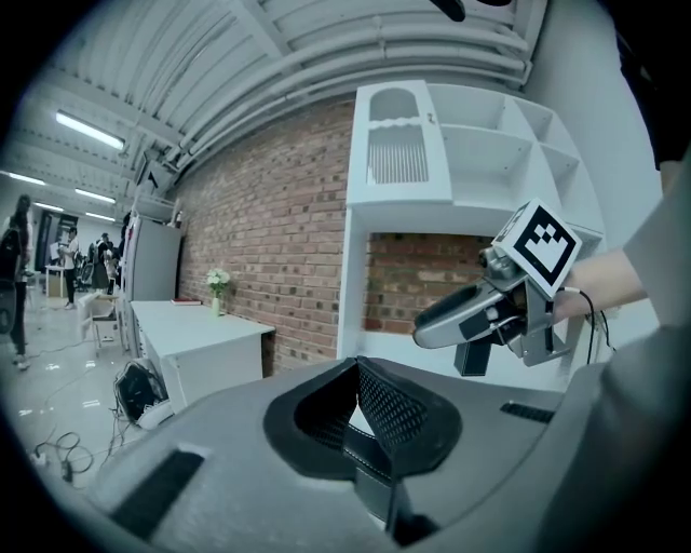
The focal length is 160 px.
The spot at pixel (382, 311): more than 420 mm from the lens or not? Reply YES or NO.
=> YES.
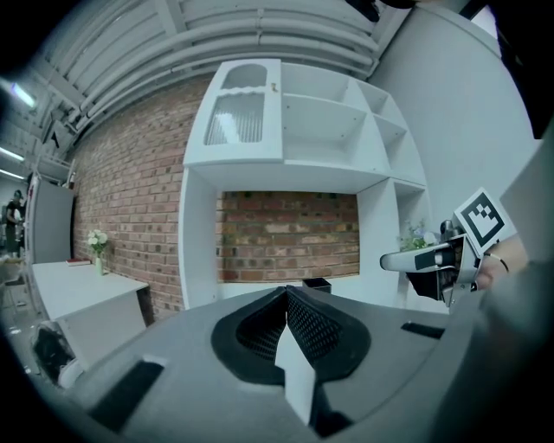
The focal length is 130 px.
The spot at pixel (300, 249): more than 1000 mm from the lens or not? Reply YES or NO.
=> NO.
